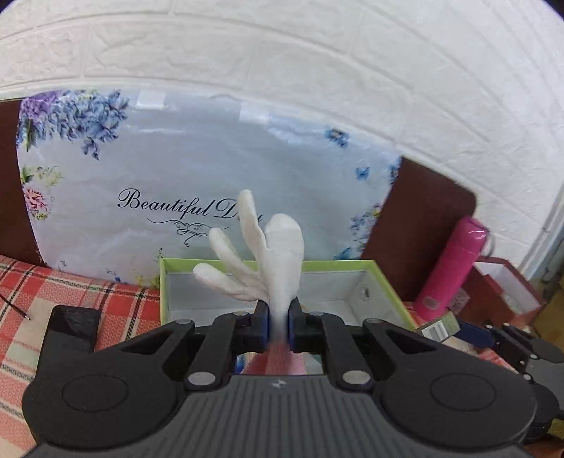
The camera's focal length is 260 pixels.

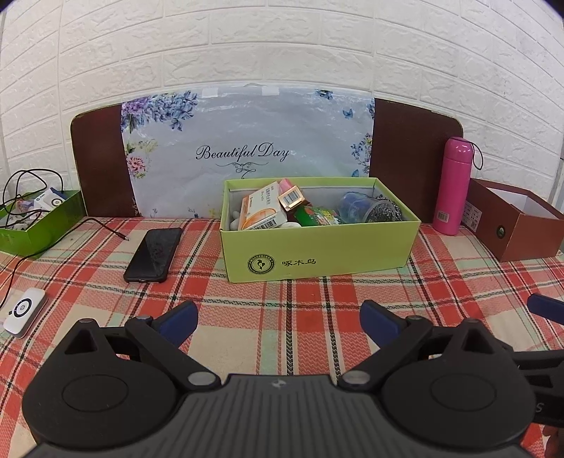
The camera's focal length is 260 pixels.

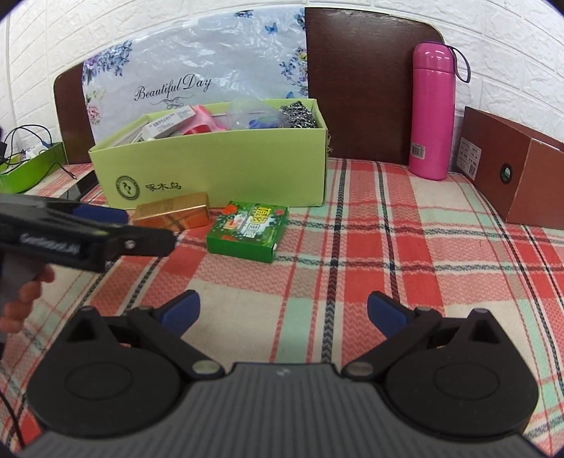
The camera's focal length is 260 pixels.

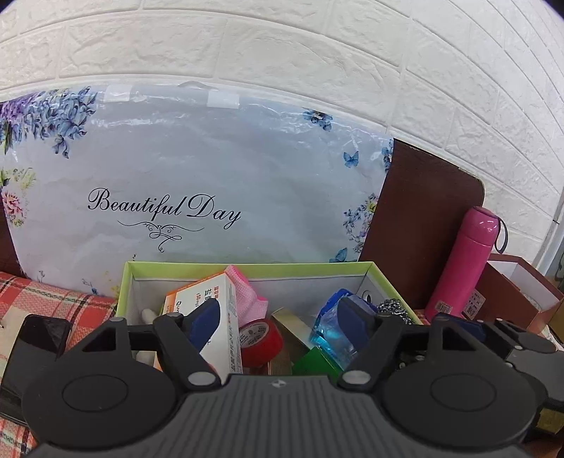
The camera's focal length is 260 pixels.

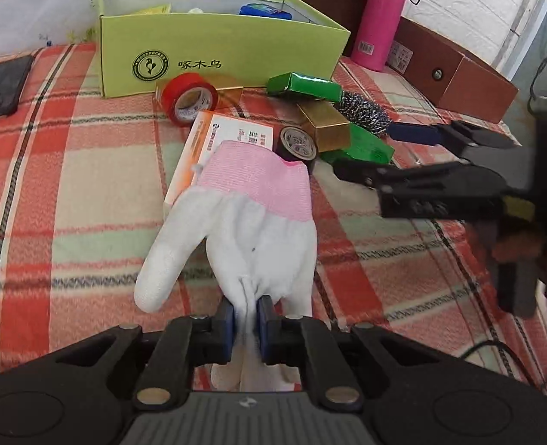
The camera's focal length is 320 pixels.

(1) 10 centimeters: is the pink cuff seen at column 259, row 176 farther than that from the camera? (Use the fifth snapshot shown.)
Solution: yes
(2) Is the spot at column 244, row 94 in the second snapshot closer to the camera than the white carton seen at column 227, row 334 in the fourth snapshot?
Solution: no
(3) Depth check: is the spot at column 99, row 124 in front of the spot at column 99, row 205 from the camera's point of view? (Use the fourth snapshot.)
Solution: yes
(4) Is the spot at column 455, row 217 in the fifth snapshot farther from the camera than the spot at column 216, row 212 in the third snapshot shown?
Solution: no
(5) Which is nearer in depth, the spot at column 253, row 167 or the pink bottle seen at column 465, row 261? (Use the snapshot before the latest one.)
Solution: the spot at column 253, row 167
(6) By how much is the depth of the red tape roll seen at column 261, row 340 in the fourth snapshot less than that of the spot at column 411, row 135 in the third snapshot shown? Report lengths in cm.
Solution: 12.9 centimeters
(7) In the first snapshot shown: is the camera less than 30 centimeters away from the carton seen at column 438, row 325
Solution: yes
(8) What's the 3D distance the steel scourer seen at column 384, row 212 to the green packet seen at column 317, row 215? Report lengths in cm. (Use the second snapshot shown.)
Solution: about 11.1 centimeters
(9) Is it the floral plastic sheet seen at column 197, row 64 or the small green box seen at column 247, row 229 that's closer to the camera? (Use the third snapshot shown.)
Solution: the small green box
